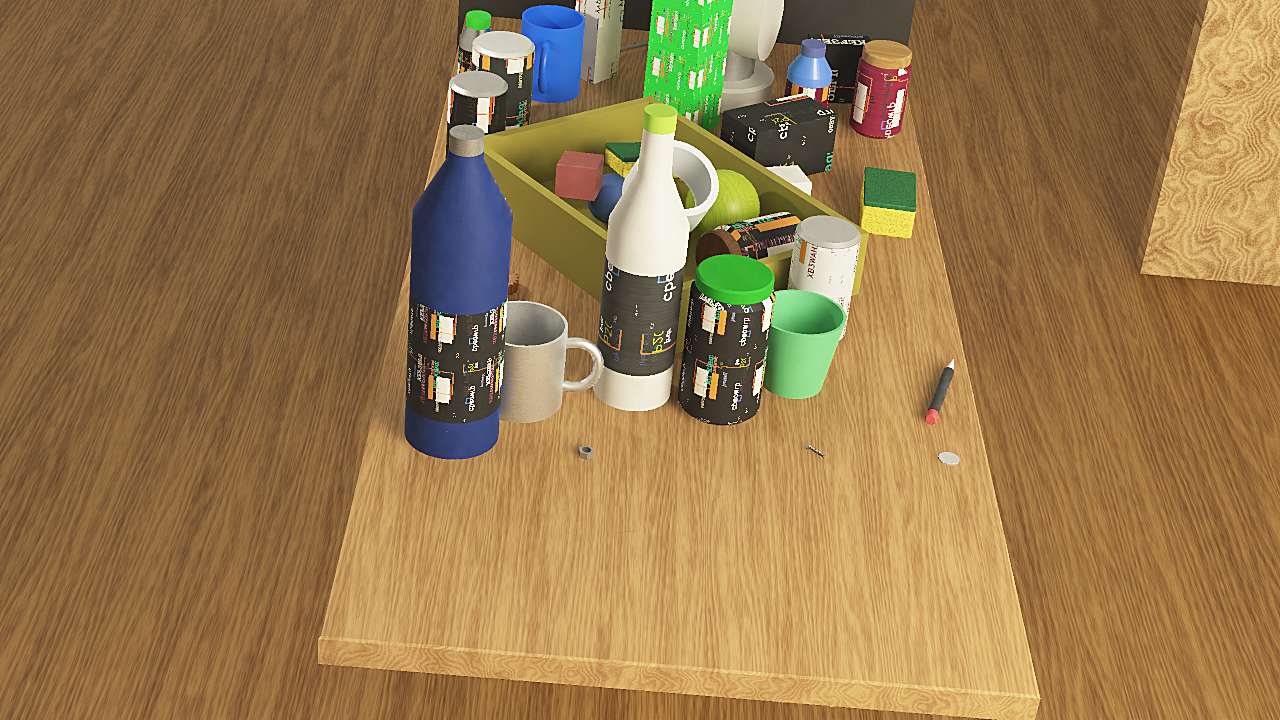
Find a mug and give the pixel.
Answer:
(555, 51)

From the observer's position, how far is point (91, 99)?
13.482ft

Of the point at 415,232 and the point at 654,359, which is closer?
the point at 415,232

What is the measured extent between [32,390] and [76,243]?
1.556ft

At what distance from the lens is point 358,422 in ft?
10.585

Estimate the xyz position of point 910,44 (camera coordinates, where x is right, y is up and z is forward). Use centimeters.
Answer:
(62.1, 72.5, 473.7)

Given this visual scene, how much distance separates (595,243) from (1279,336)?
6.544 feet

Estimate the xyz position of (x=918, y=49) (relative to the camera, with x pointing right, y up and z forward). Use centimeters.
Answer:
(63.7, 71.0, 471.6)

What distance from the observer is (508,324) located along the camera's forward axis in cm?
199.0

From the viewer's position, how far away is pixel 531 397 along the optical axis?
6.372 feet

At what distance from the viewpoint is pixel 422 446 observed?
1.895 metres

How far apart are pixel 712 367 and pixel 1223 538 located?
1.506m

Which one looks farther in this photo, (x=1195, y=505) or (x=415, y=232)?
(x=1195, y=505)

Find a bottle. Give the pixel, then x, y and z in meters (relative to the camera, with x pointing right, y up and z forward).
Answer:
(458, 305), at (-0.159, 0.048, 1.807)

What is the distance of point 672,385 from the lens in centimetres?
203.6

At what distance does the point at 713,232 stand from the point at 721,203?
0.080m

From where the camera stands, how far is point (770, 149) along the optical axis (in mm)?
2399

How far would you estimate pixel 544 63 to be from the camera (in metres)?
2.503

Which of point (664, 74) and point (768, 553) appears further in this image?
point (664, 74)
